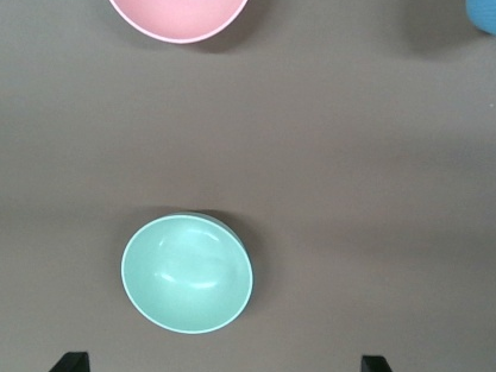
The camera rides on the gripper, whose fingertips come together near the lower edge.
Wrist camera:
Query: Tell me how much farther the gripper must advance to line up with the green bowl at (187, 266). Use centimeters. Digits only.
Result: 34.9
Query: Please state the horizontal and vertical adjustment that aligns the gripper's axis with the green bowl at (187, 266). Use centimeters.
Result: 6.7 to the left; 5.8 down
